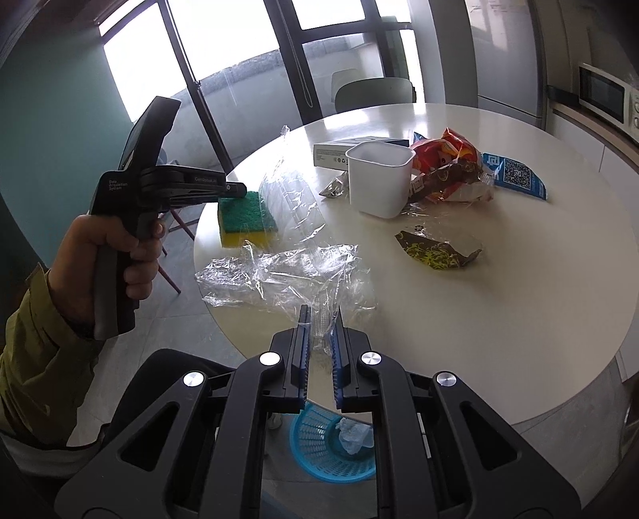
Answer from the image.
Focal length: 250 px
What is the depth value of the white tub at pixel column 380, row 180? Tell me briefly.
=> The depth is 21.6 centimeters.
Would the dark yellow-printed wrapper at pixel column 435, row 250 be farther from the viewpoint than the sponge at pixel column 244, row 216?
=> No
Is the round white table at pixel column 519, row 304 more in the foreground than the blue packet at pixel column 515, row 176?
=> Yes
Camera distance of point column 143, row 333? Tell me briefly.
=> Approximately 123.0 centimeters.
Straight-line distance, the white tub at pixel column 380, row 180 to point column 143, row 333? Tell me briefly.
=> Somewhere around 166.4 centimeters.
